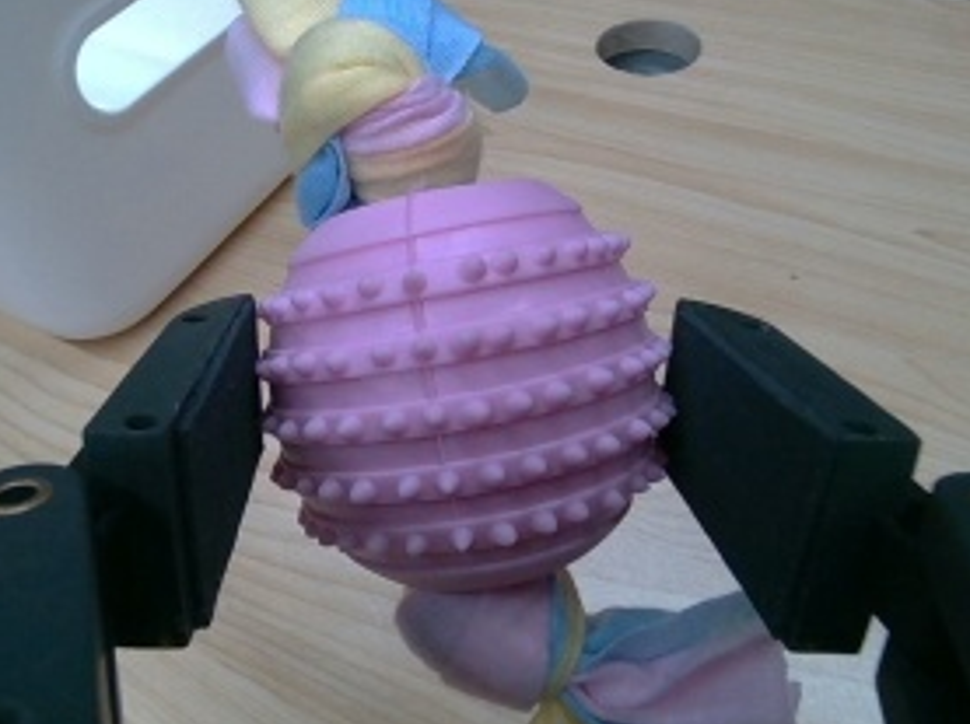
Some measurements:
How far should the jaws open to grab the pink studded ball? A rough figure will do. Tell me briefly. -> Edge to edge, the pink studded ball spans 47 millimeters.
